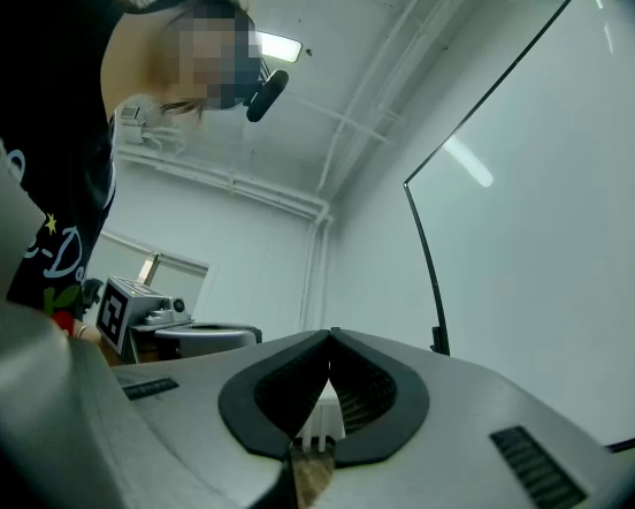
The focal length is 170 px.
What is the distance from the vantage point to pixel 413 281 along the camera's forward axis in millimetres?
986

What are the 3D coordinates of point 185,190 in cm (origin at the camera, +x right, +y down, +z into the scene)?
(-180.0, -82.4, 198.0)

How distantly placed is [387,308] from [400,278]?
0.245m

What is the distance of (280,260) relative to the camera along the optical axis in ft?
6.385

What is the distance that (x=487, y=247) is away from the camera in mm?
269

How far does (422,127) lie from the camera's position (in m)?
1.065

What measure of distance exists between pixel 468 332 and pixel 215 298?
1843 mm

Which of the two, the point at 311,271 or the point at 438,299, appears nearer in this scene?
the point at 438,299

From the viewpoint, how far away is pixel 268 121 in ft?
6.035

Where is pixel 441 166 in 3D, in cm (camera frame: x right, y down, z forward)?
(37.2, -26.4, 41.0)

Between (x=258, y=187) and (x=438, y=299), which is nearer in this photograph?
(x=438, y=299)

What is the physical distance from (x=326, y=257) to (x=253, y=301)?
0.958 meters

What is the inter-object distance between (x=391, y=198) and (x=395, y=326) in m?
1.034

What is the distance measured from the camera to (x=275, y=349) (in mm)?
78

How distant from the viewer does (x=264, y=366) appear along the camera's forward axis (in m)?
0.069

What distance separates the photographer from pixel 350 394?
0.071 meters

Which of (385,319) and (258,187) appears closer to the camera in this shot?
(385,319)
